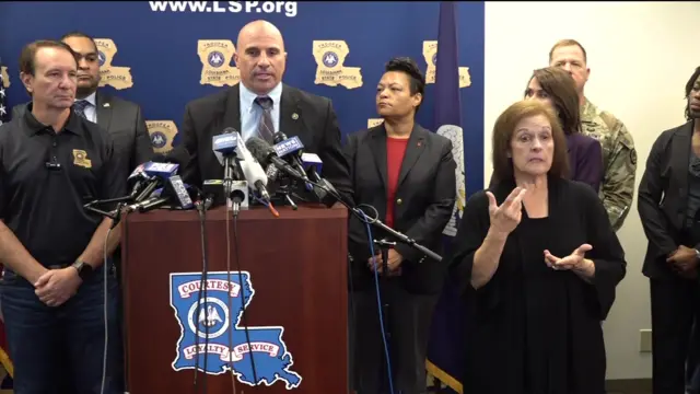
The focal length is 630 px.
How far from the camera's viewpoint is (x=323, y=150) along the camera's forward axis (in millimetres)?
2379

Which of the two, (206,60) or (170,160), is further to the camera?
(206,60)

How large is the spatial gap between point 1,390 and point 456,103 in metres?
2.78

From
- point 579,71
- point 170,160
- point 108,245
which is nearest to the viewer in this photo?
point 170,160

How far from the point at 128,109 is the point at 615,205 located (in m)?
2.31

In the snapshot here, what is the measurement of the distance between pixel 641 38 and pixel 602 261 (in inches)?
80.8

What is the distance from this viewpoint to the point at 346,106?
344 cm

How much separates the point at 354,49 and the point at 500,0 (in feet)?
2.80

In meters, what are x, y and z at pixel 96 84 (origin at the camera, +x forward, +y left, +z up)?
(2.98, 1.20, 0.53)

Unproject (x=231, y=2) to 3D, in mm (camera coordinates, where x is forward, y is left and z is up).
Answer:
(3346, 632, 1034)

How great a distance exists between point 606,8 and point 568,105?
4.04 ft

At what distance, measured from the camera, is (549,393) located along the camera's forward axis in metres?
1.95

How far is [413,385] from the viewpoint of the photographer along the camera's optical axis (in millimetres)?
2787

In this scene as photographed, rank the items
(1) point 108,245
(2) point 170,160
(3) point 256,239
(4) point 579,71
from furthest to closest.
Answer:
(4) point 579,71
(1) point 108,245
(2) point 170,160
(3) point 256,239

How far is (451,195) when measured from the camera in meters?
2.88

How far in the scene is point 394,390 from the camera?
9.23 feet

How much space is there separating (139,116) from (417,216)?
1.39m

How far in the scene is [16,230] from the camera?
88.0 inches

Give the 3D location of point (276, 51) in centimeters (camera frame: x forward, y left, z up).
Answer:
(234, 28, 54)

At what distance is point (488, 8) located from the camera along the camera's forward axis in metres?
3.49

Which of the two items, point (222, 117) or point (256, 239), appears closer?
point (256, 239)

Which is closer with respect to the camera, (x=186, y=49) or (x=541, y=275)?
(x=541, y=275)

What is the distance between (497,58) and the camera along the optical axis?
139 inches
